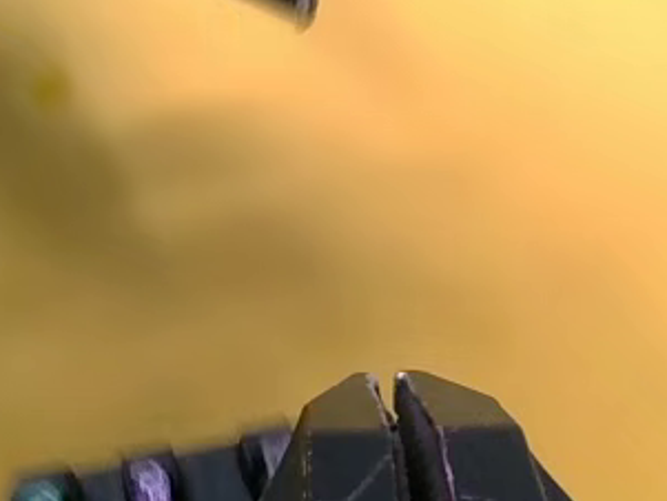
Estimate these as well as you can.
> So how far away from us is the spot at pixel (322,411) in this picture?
The depth of the spot at pixel (322,411) is 8 cm.
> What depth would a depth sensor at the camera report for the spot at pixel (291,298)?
The spot at pixel (291,298) appears at a camera distance of 18 cm.
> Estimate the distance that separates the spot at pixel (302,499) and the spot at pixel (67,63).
The spot at pixel (302,499) and the spot at pixel (67,63) are 18 cm apart.
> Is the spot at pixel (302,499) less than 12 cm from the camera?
yes
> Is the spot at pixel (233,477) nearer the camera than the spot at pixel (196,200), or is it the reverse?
Of the spot at pixel (233,477) and the spot at pixel (196,200), nearest the camera position is the spot at pixel (233,477).
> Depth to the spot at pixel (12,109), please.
The camera sees the spot at pixel (12,109) at a depth of 21 cm.
